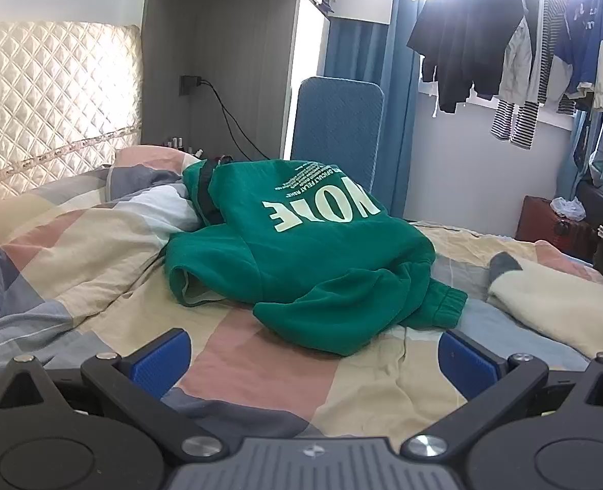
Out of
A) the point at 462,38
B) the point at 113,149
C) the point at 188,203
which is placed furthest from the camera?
the point at 462,38

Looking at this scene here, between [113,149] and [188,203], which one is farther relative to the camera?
[113,149]

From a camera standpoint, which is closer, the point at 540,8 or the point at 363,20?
the point at 540,8

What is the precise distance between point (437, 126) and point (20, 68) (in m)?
2.412

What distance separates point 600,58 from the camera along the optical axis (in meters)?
1.083

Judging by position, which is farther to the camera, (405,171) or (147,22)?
(405,171)

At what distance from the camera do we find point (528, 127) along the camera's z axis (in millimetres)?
1734

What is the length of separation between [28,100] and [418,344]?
99.1 cm

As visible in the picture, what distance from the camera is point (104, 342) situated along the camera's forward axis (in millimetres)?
503

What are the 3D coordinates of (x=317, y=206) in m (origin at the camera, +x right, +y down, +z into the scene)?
(0.036, -0.088, 0.886)

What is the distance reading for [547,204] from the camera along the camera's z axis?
7.235ft

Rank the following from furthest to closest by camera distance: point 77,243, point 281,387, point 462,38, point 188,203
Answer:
point 462,38 > point 188,203 > point 77,243 > point 281,387

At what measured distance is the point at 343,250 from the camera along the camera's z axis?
741 mm

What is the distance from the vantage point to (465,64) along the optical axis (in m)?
1.409

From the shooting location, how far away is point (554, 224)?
1.951 metres

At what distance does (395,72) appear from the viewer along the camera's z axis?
7.290 feet

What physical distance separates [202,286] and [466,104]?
2.334 m

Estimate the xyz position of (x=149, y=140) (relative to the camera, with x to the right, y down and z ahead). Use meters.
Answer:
(-0.571, -0.393, 1.326)

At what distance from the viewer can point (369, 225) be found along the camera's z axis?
0.798m

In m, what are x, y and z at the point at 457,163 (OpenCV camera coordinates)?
(1.085, -0.580, 2.501)

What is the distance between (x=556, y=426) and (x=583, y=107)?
82.15 inches

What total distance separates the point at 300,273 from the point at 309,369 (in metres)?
0.207

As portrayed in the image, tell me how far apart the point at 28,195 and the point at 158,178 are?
1.126 feet
